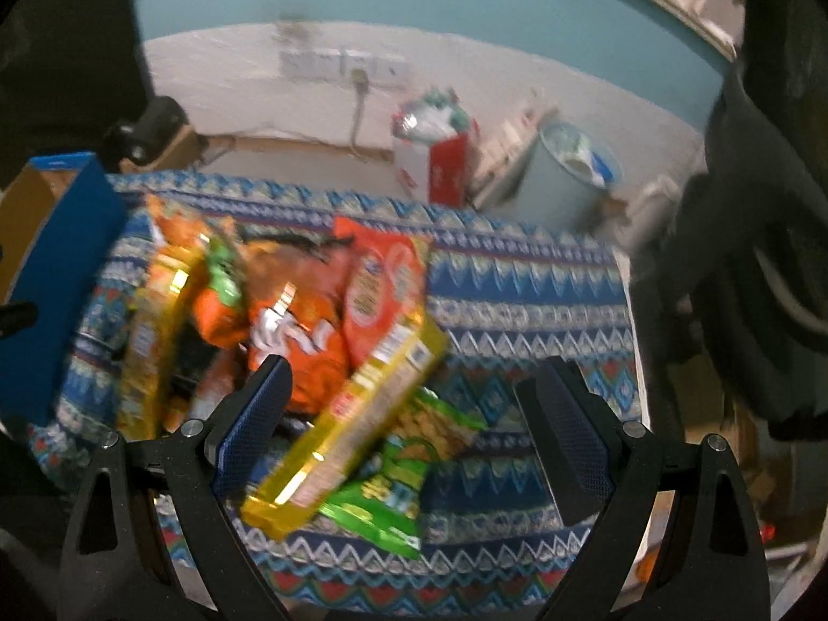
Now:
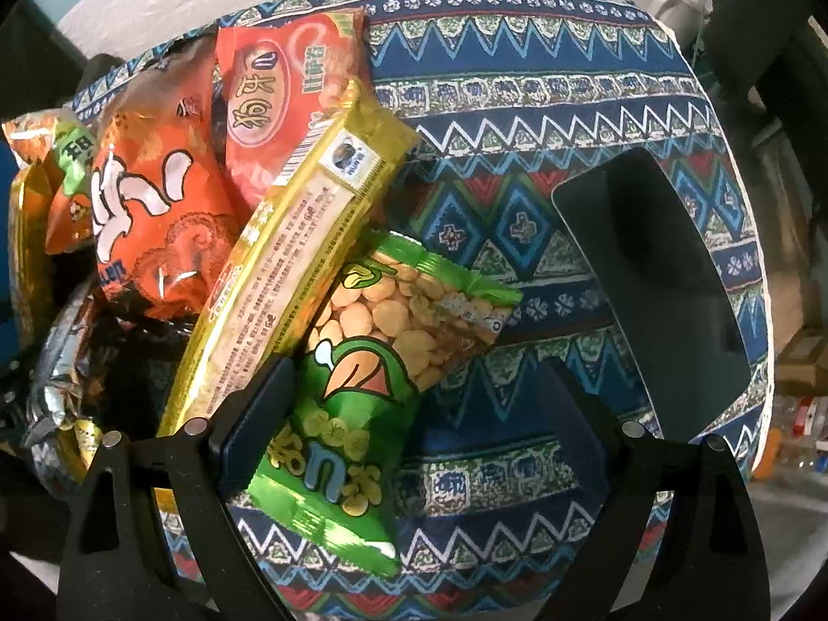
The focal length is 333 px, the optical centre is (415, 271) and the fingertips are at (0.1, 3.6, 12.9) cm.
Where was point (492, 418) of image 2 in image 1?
[463, 494]
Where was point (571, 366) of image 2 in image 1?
[509, 474]
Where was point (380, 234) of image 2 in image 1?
[421, 389]
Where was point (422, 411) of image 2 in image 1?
[427, 485]
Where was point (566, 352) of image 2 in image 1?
[507, 466]
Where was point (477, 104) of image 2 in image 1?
[484, 323]
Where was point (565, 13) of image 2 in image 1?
[553, 260]
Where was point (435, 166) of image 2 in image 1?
[454, 358]
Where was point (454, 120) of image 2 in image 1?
[469, 331]
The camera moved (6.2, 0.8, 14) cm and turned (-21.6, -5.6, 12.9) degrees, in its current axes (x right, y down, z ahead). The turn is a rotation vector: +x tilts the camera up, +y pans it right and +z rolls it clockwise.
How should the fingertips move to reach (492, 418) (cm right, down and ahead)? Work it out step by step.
In image 1: (463, 494)
Lens distortion: too large to triangulate
Estimated depth ≈ 14.0 cm
Right of the camera ≈ 3.5 cm
Down from the camera ≈ 6.8 cm
Offset = (right, down, depth) − fingertips = (3.5, 6.8, 14.0) − (0.1, 3.6, 12.9) = (3.4, 3.2, 1.1) cm
Is that point where the fingertips would close? no
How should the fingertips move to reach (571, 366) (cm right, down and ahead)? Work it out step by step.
In image 1: (509, 474)
Lens distortion: too large to triangulate
Estimated depth ≈ 14.3 cm
Right of the camera ≈ 7.5 cm
Down from the camera ≈ 4.6 cm
Offset = (right, down, depth) − fingertips = (7.5, 4.6, 14.3) − (0.1, 3.6, 12.9) = (7.4, 1.0, 1.4) cm
Is that point where the fingertips would close? no
